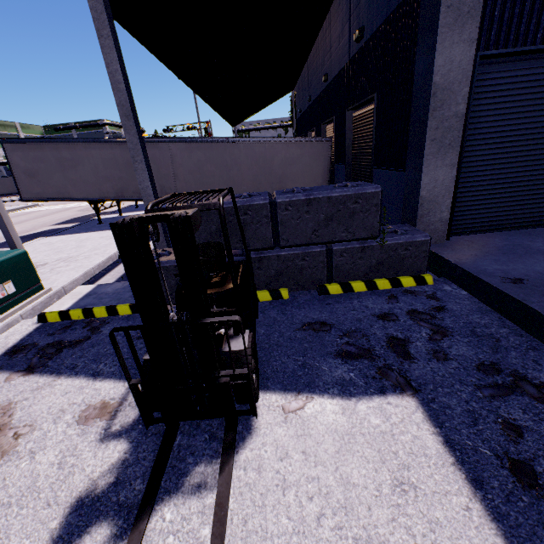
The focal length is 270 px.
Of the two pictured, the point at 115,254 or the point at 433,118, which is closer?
the point at 433,118

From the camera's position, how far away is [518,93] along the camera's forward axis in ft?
17.5

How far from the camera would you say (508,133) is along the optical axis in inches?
221

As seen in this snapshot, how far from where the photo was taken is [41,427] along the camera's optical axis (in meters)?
3.08

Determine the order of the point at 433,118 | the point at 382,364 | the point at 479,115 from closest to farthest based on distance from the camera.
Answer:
the point at 382,364
the point at 433,118
the point at 479,115

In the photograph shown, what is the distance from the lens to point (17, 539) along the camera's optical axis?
2135mm

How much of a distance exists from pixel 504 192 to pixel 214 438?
7503mm

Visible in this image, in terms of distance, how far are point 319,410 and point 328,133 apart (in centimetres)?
1495

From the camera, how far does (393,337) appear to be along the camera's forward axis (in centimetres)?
391

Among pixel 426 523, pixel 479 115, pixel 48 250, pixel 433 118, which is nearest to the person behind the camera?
pixel 426 523

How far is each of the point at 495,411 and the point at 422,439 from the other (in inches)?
33.6

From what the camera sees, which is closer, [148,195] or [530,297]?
[530,297]

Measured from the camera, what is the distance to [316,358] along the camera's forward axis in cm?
367

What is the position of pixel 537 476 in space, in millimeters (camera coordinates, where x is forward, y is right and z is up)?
(2182, 2131, -1640)

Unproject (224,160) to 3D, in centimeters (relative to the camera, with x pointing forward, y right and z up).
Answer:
(1302, -226, 535)

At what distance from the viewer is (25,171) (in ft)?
42.6

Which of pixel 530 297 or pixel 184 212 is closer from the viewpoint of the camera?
pixel 184 212

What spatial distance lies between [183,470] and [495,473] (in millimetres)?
2670

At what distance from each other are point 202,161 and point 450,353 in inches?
501

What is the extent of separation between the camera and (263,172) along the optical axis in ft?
43.5

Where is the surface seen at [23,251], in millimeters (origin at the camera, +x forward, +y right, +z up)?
(5898, -5392, 452)

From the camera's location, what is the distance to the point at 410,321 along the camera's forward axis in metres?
4.21

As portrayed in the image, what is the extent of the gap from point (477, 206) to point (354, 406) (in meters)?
5.79
